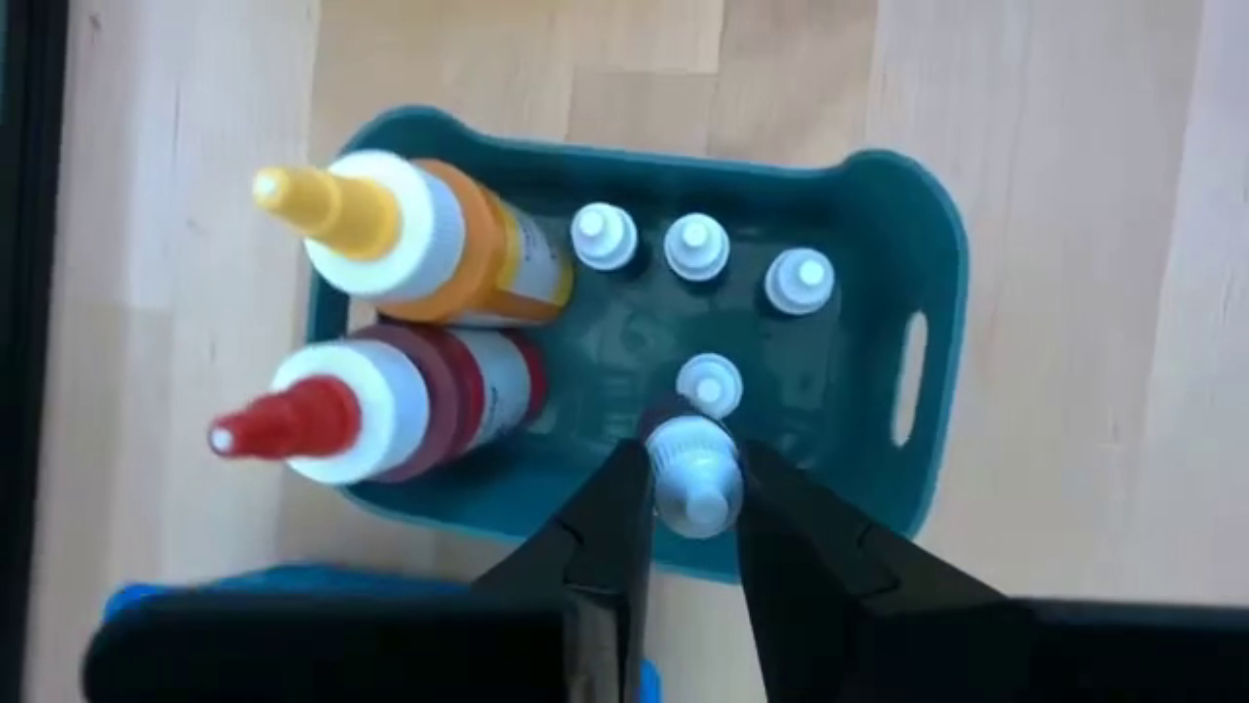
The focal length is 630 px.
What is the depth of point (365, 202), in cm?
10.8
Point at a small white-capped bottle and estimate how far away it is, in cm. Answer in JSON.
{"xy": [709, 377], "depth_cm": 17.2}
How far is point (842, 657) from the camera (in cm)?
6.0
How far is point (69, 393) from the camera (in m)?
0.236
